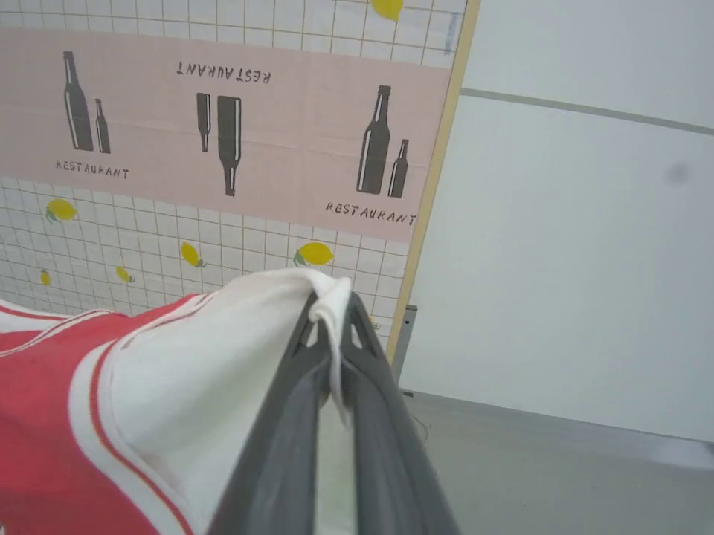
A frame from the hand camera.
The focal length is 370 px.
Q: How much distance lies between the point at (56,140) and the point at (58,276), point to point? [metres] Digits only.
A: 0.349
Q: Taking depth into account, what's the distance between the point at (672,453) and the point at (451,179)? [metres] Digits only.
A: 1.086
Q: Q: distance between the point at (471,424) and the point at (713,250)? [metres] Digits only.
A: 0.732
Q: I'd like the distance from the camera to the point at (58,276). [metres] Digits only.
A: 0.846
Q: The point at (608,468) or the point at (451,179), farther from camera?
A: point at (608,468)
Q: the point at (713,250) further from lens than the point at (672,453)
A: No
Q: How far does the point at (56,140) lie from the point of view of this shot? [metres] Digits only.
A: 0.694
Q: How far does the point at (471,424) lie from the point of view of this shot? [metres] Digits only.
A: 1.127
